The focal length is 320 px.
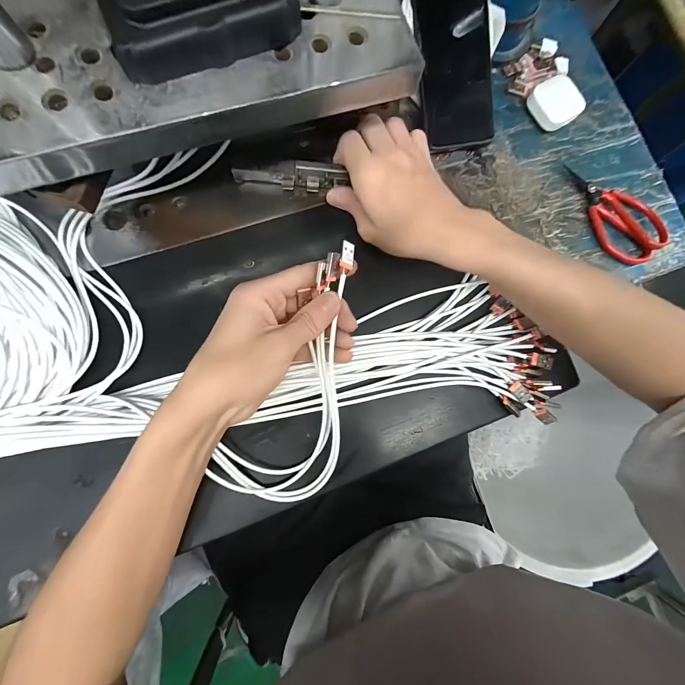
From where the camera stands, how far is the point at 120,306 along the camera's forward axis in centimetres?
28.0

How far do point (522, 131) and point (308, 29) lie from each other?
265 mm

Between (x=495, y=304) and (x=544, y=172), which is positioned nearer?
(x=495, y=304)

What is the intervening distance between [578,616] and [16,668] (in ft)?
1.312

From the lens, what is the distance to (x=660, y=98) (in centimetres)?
95.4

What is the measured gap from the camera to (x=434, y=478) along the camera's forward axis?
507 millimetres

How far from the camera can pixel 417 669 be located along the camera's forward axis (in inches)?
11.87

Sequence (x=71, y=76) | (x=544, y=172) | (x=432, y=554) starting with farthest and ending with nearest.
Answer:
(x=432, y=554) > (x=544, y=172) > (x=71, y=76)

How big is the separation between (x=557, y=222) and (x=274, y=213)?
11.65 inches

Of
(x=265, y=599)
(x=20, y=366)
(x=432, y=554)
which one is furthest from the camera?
(x=265, y=599)

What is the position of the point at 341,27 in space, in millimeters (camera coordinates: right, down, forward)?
(0, -203, 205)

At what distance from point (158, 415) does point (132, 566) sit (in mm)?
104

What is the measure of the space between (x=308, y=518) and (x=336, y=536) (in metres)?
0.051

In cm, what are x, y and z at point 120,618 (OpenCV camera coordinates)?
(-14.7, 18.2, 21.0)

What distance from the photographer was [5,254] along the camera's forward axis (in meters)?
0.247

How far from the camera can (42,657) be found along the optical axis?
0.193m

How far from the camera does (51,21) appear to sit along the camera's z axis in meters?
0.187

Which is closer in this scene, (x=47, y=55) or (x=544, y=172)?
(x=47, y=55)

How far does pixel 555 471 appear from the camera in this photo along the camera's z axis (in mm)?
891

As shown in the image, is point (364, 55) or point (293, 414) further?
point (293, 414)

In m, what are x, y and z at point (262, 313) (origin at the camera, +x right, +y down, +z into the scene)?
(-0.055, -0.020, 0.217)

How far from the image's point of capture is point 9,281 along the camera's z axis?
0.241m

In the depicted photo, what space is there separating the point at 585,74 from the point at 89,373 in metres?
0.595
